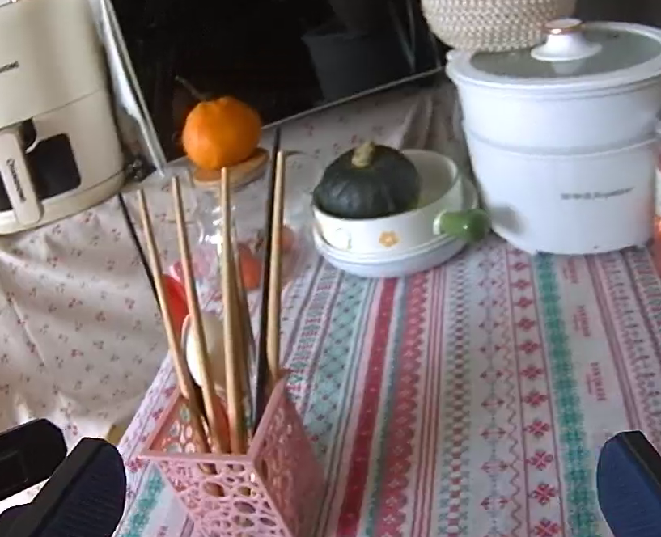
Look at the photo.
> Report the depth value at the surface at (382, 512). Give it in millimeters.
371 mm.
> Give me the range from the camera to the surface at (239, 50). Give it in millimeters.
678 mm.
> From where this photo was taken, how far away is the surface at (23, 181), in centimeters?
64.7 cm.
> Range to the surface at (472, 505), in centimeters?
35.6 cm.
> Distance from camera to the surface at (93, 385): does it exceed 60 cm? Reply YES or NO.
YES.
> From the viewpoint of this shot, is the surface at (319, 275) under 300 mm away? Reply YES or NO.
NO.
